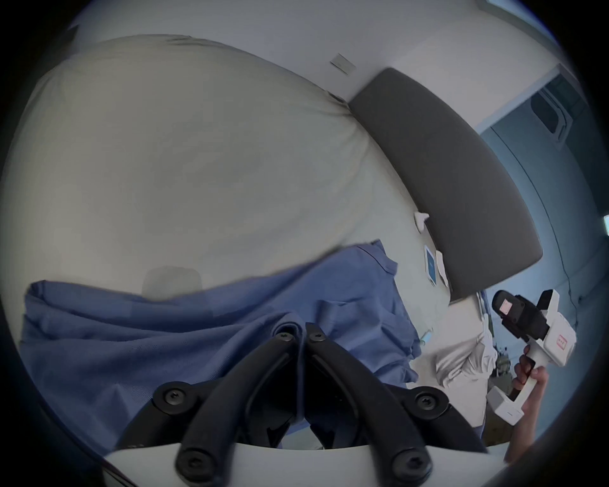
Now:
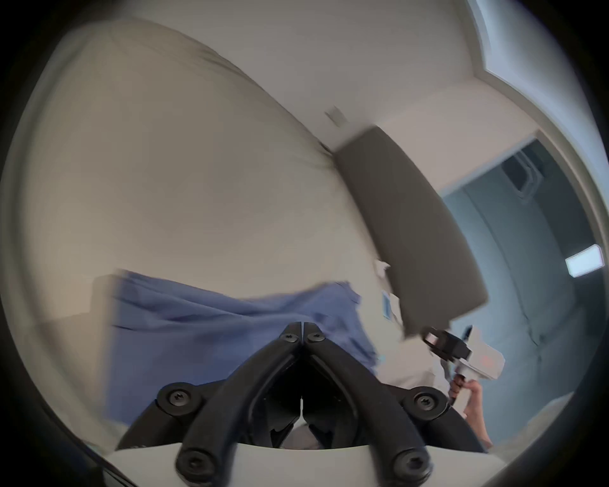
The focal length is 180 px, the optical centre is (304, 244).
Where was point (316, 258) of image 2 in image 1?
[325, 208]
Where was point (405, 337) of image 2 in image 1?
[452, 300]
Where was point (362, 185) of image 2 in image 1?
[386, 130]
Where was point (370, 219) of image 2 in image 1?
[401, 166]
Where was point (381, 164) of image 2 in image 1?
[403, 104]
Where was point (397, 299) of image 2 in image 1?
[440, 254]
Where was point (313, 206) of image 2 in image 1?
[320, 148]
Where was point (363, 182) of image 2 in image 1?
[387, 126]
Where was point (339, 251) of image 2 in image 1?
[363, 199]
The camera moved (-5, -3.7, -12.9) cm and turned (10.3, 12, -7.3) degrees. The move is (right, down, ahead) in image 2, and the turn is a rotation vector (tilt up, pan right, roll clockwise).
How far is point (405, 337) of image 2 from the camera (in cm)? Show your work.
Match in image 1: (452, 300)
Lens distortion: too large to triangulate
Depth ≈ 77.6 cm
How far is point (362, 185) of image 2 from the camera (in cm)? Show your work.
Match in image 1: (386, 130)
Lens distortion: too large to triangulate
Depth ≈ 120.2 cm
